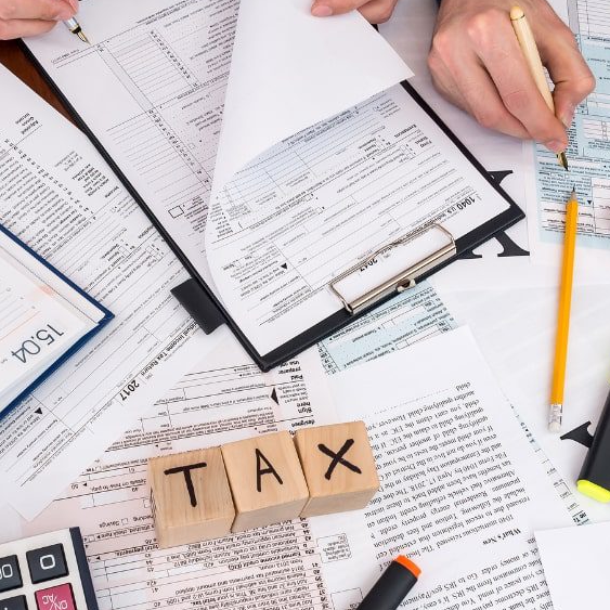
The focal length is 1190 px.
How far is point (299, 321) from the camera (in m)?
0.825
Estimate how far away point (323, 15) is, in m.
0.890
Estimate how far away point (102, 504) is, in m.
0.768
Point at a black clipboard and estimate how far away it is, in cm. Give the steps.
Location: (202, 289)
Edges: (24, 47), (397, 294)
Apparent size = sqrt((397 - 24)^2 + (294 - 47)^2) = 447 px
True size: about 31.2 cm
Distance from the camera = focal length * true size / apparent size = 1190 * 31.2 / 447 = 83.1 cm
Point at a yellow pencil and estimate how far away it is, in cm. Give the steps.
Location: (562, 315)
Edges: (554, 430), (573, 190)
Apparent size = sqrt((573 - 554)^2 + (430 - 190)^2) = 241 px
True size: about 17.2 cm
Distance from the camera = focal length * true size / apparent size = 1190 * 17.2 / 241 = 84.9 cm
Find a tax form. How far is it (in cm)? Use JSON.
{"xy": [264, 133], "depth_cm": 83.2}
